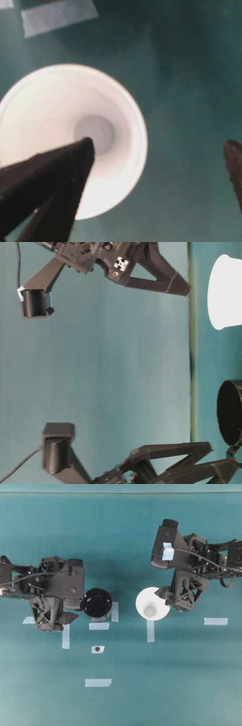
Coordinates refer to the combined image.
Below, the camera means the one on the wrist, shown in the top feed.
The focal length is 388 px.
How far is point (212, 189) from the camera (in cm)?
28.2
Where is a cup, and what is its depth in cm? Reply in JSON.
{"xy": [65, 133], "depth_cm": 26.8}
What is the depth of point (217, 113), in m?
0.28
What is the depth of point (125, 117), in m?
0.24
